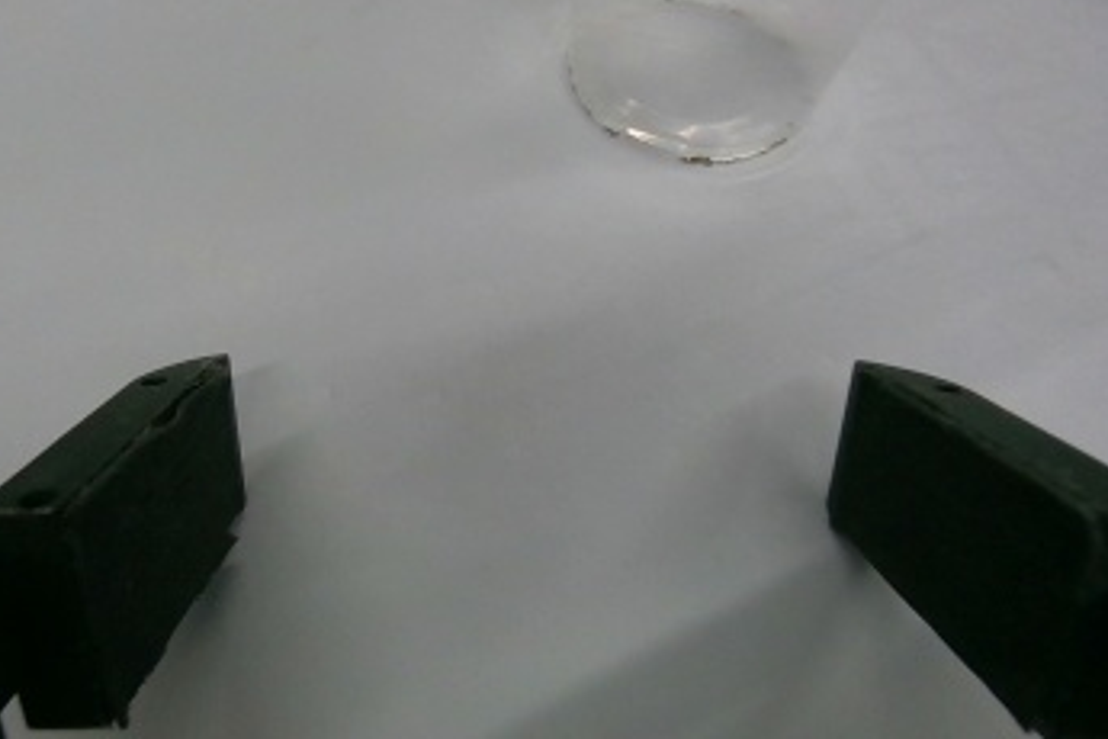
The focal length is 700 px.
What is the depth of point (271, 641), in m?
0.092
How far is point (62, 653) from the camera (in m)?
0.062
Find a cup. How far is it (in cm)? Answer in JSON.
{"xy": [704, 56], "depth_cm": 14.3}
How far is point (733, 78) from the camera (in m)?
0.140
